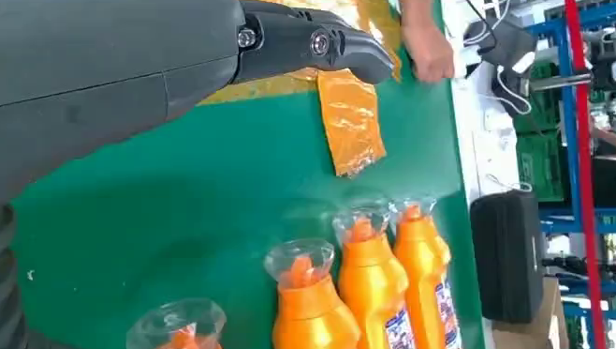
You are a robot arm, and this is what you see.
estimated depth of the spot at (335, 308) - 325 mm
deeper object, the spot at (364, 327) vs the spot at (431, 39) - the spot at (431, 39)
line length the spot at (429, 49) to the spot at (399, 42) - 44 mm
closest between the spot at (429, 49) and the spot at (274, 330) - the spot at (274, 330)
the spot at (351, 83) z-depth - 468 mm
